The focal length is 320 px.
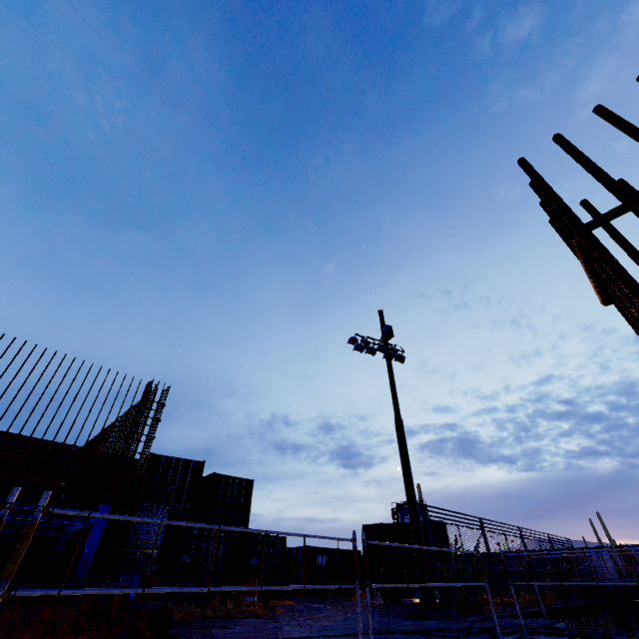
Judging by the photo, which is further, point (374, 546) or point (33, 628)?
point (374, 546)

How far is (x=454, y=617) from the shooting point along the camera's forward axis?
29.7 feet

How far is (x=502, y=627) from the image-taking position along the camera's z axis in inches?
276

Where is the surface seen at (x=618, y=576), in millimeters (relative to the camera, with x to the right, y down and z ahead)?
(16847, 14484, 18000)

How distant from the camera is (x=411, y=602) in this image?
594 inches

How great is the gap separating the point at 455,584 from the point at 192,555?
11317mm

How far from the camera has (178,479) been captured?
1402cm

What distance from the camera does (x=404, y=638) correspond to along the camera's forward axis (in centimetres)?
555

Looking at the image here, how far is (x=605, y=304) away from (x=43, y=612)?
664 centimetres

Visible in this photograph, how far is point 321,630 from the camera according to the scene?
20.6 feet

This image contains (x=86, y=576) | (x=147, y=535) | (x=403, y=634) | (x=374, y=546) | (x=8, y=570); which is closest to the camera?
(x=8, y=570)

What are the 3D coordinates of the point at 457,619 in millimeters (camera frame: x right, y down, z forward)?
(3770, 8180, 8711)

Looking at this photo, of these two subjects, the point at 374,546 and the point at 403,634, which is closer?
the point at 403,634

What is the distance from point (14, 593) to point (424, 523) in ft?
48.7

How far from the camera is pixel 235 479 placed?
17047 millimetres

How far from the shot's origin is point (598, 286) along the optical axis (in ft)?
4.20

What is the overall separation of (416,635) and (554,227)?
755 centimetres

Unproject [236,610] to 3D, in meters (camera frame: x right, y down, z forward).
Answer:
(-2.42, 8.46, 9.29)

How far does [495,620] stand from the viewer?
20.0 ft

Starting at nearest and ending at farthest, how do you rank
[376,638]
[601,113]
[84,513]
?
[601,113]
[84,513]
[376,638]

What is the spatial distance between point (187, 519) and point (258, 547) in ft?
12.7

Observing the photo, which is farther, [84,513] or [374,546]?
[374,546]

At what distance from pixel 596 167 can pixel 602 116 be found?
0.27m
